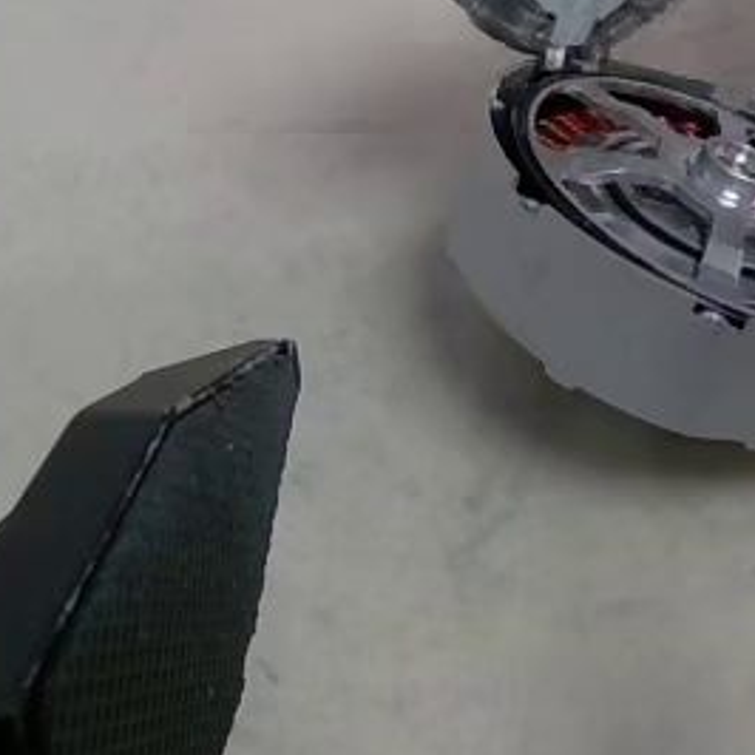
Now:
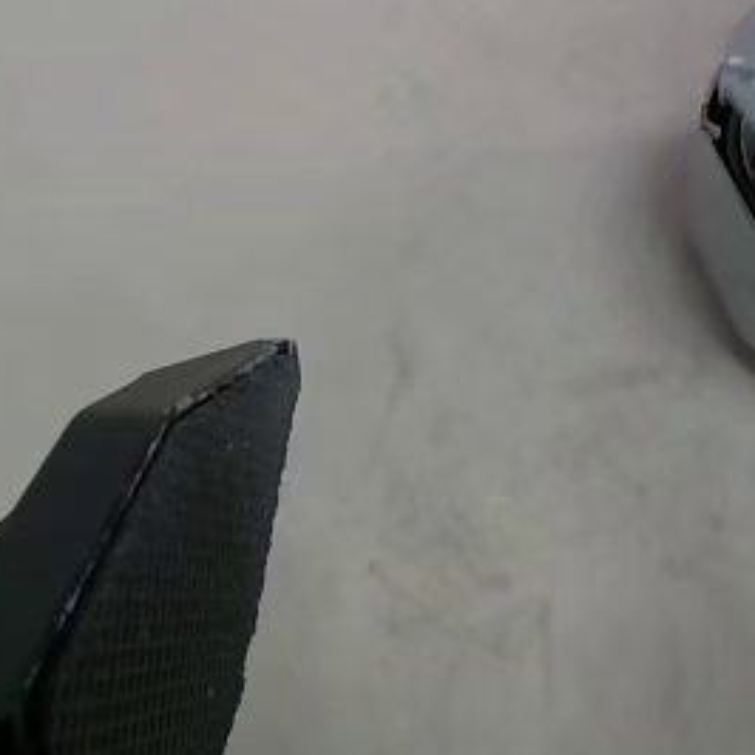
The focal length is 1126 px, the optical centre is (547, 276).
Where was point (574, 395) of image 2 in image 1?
hidden
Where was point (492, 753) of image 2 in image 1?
out of view
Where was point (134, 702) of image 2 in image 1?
on the gripper
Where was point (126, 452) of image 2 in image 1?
on the gripper
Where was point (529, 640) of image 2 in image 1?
out of view
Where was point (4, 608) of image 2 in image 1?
on the gripper
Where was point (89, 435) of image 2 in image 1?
on the gripper
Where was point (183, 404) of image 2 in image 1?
on the gripper
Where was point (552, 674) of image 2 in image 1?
out of view
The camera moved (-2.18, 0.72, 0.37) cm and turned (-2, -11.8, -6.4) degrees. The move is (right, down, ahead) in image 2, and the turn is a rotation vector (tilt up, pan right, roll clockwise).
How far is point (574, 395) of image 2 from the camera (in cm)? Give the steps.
Match in image 1: hidden, so can't triangulate
Depth: about 17.7 cm
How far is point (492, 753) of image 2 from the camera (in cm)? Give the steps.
Match in image 1: out of view, so can't triangulate
Depth: about 13.8 cm
